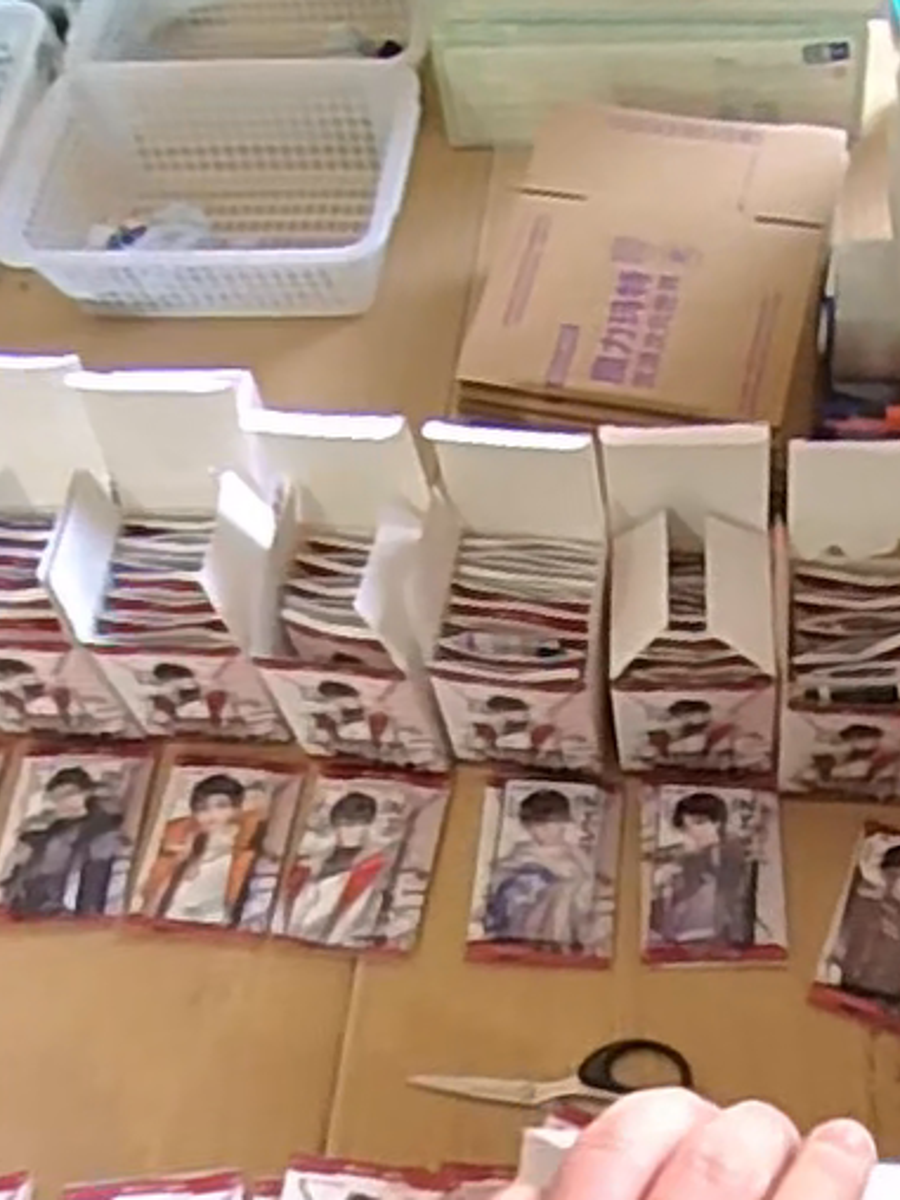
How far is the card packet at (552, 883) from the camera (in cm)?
73.3
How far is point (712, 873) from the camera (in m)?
0.723
